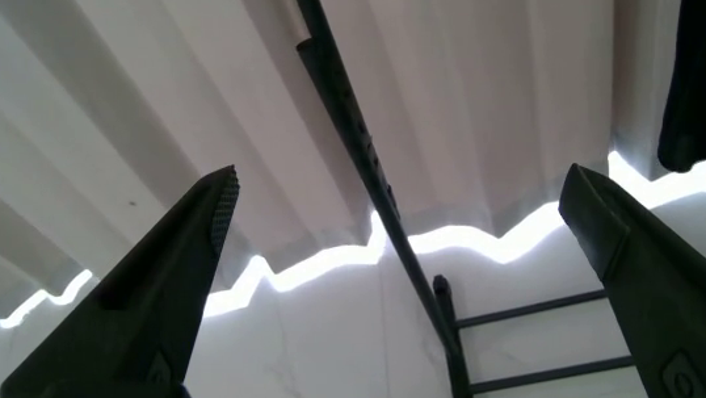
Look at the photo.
direct distance the surface at (x=495, y=288)–the surface at (x=604, y=389) ... 0.28m
point-to-point distance the surface at (x=488, y=154)–the surface at (x=289, y=74) ... 0.47m
depth order the surface at (x=604, y=389) vs the surface at (x=575, y=155) - farther ... The surface at (x=575, y=155)
lens-to-surface at (x=495, y=288) distance ... 0.95m
the surface at (x=575, y=155) to the surface at (x=612, y=83) dist ... 0.18m
